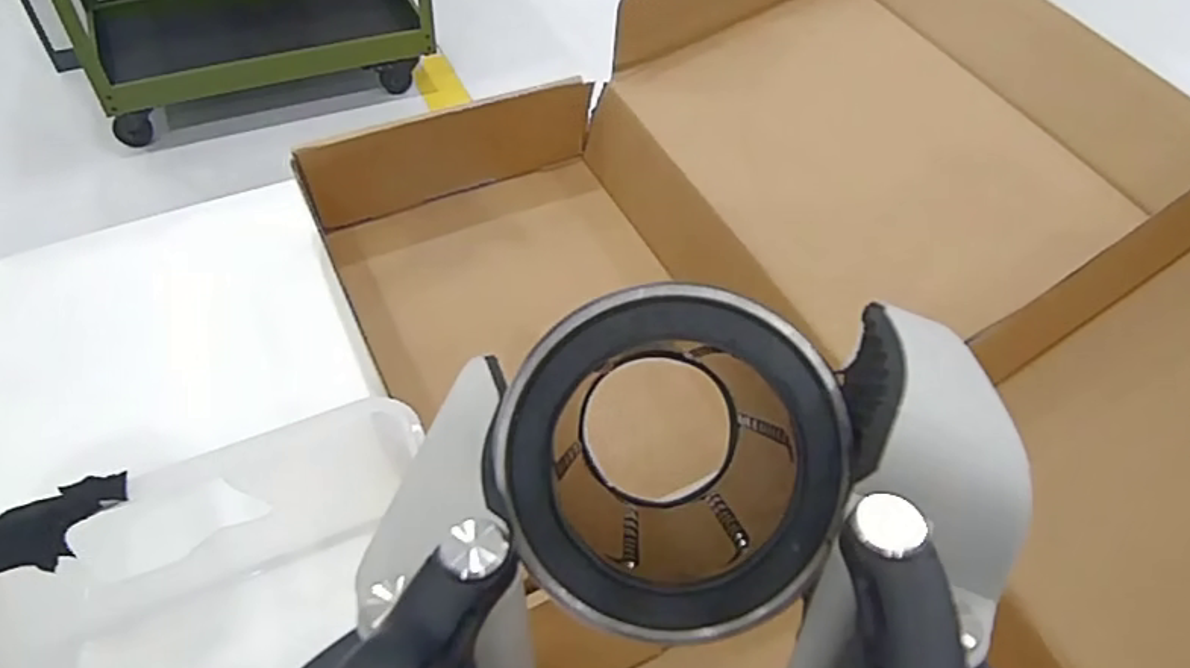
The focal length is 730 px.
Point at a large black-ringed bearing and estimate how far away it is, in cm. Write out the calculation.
Location: (629, 324)
Opposite edges: (616, 294), (734, 630)
Size in pixels = √((734 − 616)² + (630 − 294)²) = 356 px
True size ≈ 5.1 cm
Distance = focal length × true size ÷ size in pixels = 730 × 5.1 ÷ 356 = 10.5 cm
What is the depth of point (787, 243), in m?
0.422
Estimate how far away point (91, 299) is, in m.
0.453
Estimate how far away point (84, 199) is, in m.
1.310
